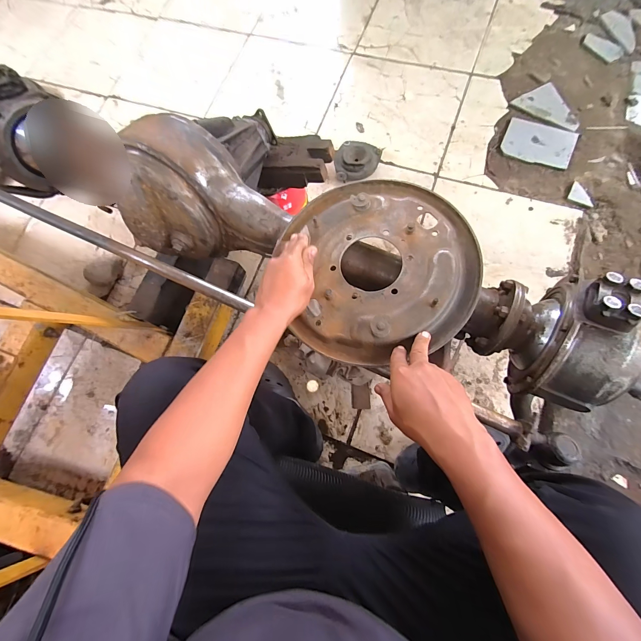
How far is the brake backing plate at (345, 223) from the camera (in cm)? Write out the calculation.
Opposite edges: (275, 250), (480, 250)
True size ≈ 30.7 cm
Size in the image = 480 − 275 = 205 px
Focal length ≈ 300 px
Distance from the camera = focal length × true size ÷ size in the image = 300 × 30.7 ÷ 205 = 44.9 cm
